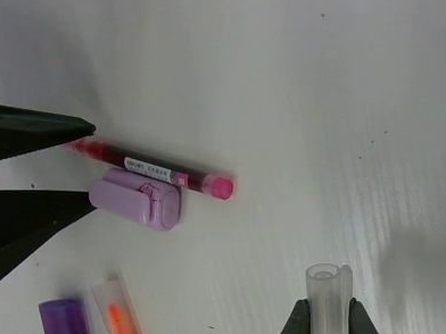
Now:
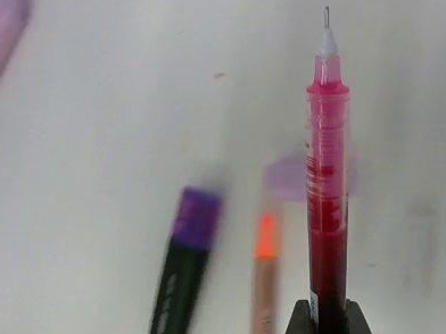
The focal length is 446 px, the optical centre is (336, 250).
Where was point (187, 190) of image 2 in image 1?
[43, 306]
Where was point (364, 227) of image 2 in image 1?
[190, 292]
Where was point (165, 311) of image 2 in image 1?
out of view
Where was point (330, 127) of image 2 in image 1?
moved
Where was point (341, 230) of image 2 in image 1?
moved
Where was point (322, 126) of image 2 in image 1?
moved
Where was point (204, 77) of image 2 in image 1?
hidden
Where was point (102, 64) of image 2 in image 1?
out of view
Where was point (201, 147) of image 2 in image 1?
[48, 259]
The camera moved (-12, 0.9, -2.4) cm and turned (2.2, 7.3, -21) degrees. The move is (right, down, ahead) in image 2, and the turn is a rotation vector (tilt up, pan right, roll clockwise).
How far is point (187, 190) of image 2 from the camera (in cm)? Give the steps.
Match in image 1: (43, 306)
Lens distortion: small
Corrected for the turn = (43, 306) rotated by (-2.2, -7.3, 21) degrees = (-50, 198)
Shift in x = -50 - 187 = -237 px
Pixels from centre = -50 - 336 = -386 px
Depth = (focal length * move right - pixels from centre * move ahead) / shift = (446 * (-12) - (-386) * (-2.4)) / (-237) = (-5352 - 926.4) / (-237) = -6278.4 / (-237) = 26.5 cm
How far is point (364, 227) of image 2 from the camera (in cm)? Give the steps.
Match in image 1: (190, 292)
Lens distortion: small
Corrected for the turn = (190, 292) rotated by (-2.2, -7.3, 21) degrees = (116, 243)
Shift in x = 116 - 364 = -248 px
Pixels from centre = 116 - 336 = -220 px
Depth = (focal length * move right - pixels from centre * move ahead) / shift = (446 * (-12) - (-220) * (-2.4)) / (-248) = (-5352 - 528) / (-248) = -5880 / (-248) = 23.7 cm
